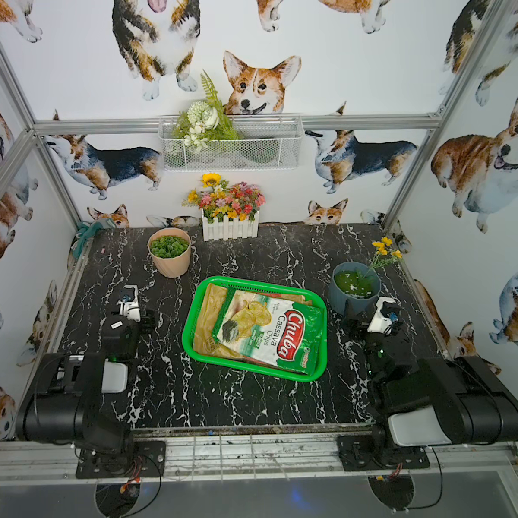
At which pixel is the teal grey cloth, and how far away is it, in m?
(92, 242), 1.212 m
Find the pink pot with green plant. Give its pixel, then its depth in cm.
(169, 248), 101.9 cm
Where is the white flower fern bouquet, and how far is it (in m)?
(203, 122), 0.798 m
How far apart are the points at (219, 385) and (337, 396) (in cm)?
31.2
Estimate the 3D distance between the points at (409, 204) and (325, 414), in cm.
80.2
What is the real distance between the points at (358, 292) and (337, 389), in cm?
28.2
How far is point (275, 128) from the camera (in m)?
0.94
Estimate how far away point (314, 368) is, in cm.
79.0
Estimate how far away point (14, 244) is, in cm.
85.5
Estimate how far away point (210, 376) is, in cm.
88.2
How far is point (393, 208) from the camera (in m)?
1.20
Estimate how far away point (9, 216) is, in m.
0.84
